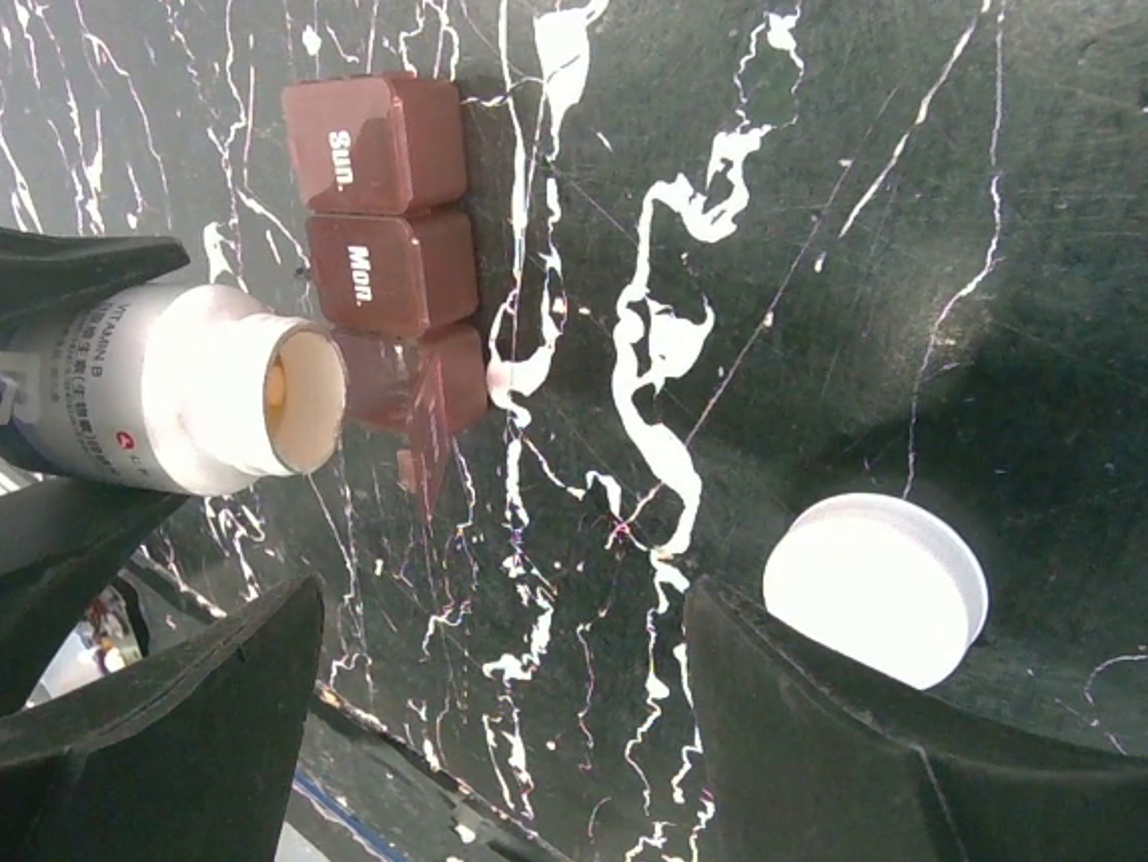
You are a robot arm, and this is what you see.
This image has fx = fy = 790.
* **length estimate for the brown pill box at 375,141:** 0.041 m
